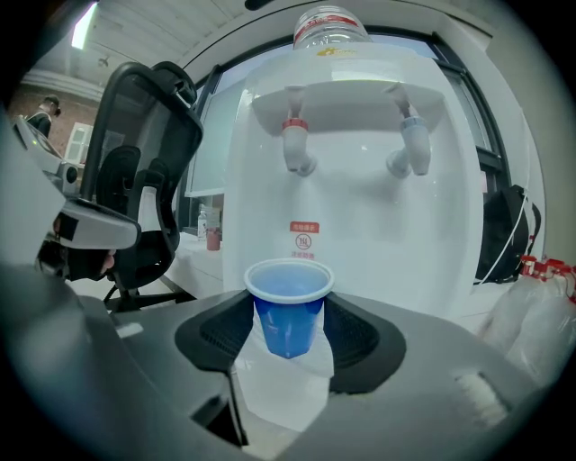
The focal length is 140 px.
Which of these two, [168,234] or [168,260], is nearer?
[168,260]

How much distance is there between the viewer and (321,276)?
0.100m

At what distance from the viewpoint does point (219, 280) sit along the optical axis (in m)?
0.526

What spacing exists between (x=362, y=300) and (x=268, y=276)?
0.072 m

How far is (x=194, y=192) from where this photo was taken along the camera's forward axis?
110.4 centimetres

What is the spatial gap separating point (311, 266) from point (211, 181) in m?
1.215

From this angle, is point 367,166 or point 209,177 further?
point 209,177

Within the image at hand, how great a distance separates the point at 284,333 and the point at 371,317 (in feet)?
0.204

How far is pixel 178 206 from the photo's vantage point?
108.1cm

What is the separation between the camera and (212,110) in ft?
3.360

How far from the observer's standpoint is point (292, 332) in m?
0.084

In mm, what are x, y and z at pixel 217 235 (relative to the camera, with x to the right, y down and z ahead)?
(-398, 40, 699)

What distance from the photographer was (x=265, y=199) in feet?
0.490

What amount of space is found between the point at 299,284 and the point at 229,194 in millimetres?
116

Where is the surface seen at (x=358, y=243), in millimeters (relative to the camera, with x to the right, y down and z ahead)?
(67, 15, 123)

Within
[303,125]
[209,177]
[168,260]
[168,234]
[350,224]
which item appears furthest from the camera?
[209,177]

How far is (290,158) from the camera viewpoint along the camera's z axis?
0.104m

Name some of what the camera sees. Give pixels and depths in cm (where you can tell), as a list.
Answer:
- white water dispenser (360, 216)
- blue plastic cup (290, 305): 7.8 cm
